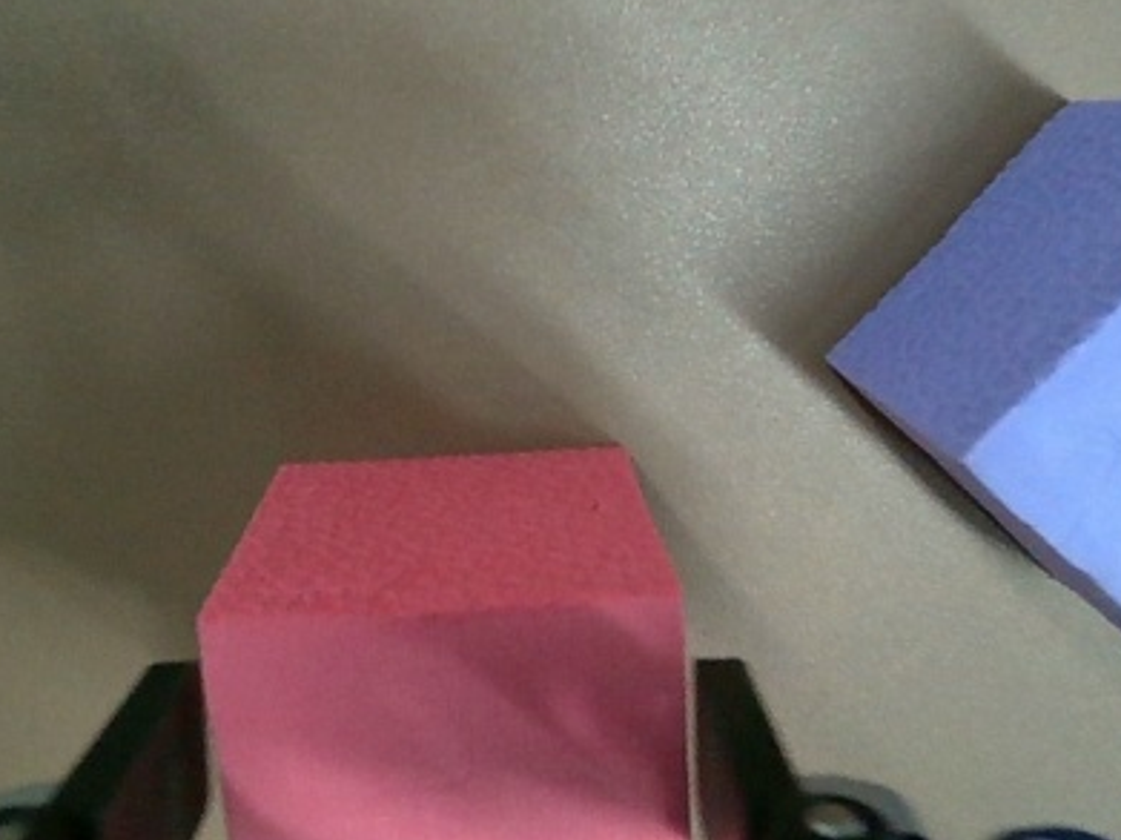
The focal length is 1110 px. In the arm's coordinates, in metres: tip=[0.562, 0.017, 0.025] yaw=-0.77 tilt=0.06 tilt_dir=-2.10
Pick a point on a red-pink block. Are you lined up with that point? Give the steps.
Red-pink block: at (442, 643)
Spot straight below the gripper: (449, 700)
Gap right in the image ≈ 0.001 m
Gap up in the image ≈ 0.022 m
Image right, in the arm's axes = (cos(yaw), sin(yaw)) = (cos(-0.77), sin(-0.77)) = (0.718, -0.696)
Image up, in the arm's axes = (-sin(yaw), cos(yaw)) = (0.696, 0.718)
Move = gap right × image right + gap up × image up = 0.001 × (0.718, -0.696) + 0.022 × (0.696, 0.718) = (0.016, 0.015) m
New position = tip + move = (0.562, 0.017) + (0.016, 0.015) = (0.578, 0.032) m
Distance to move = √(0.016² + 0.015²) = 0.022 m
Lined up (within 0.02 m)? 0.022 ≥ 0.02, so no
